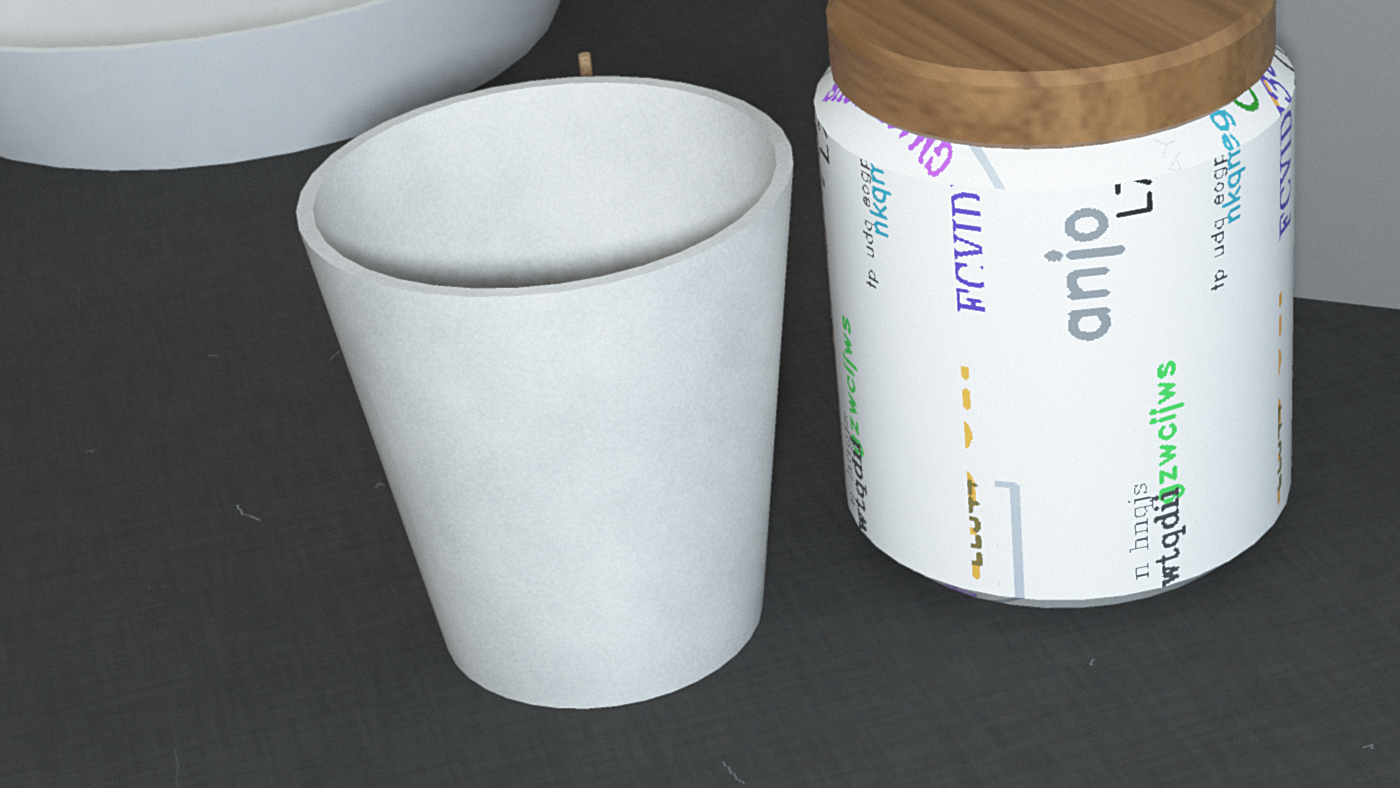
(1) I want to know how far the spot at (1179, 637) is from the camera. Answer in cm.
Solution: 52.8 cm
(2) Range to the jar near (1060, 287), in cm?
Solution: 49.8 cm
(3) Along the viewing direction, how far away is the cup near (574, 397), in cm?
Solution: 48.1 cm
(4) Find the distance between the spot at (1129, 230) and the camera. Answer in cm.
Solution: 49.3 cm
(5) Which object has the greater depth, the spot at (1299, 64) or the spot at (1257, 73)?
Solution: the spot at (1299, 64)
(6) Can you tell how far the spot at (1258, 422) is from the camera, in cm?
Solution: 53.0 cm
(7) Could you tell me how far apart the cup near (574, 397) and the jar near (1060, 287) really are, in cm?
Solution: 8.9 cm
